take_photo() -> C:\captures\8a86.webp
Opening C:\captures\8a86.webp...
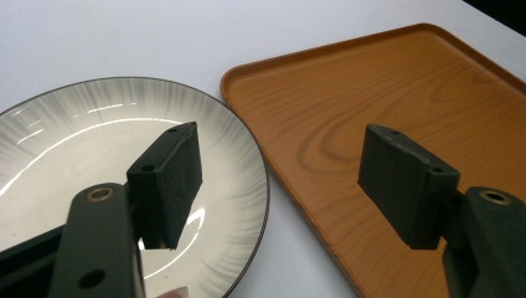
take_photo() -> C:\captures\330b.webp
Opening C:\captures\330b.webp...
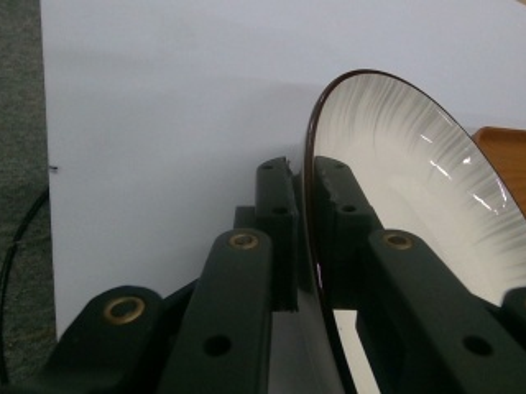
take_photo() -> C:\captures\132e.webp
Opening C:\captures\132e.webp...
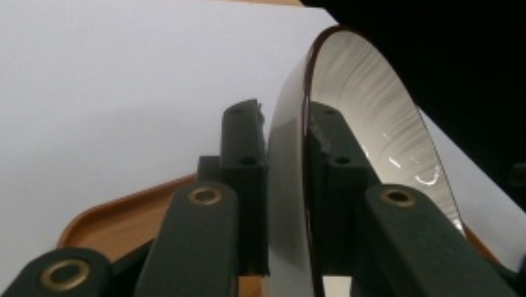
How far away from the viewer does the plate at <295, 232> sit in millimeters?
approximately 85 millimetres
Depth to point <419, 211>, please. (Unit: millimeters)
approximately 73 millimetres
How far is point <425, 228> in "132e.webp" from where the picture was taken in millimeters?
approximately 68 millimetres
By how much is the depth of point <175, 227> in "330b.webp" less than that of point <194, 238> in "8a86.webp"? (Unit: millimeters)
44 millimetres
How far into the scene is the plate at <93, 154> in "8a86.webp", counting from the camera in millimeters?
approximately 191 millimetres
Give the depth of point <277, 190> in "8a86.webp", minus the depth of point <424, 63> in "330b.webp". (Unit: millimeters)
-54 millimetres
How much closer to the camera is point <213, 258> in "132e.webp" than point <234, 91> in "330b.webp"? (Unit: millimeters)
104 millimetres
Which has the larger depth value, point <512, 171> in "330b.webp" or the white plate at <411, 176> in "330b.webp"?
point <512, 171> in "330b.webp"
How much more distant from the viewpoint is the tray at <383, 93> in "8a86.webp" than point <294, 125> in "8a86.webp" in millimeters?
approximately 52 millimetres
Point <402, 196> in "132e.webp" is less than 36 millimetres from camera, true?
nope
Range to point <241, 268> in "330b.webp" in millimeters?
approximately 68 millimetres
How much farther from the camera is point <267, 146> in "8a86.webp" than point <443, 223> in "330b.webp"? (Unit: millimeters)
43 millimetres
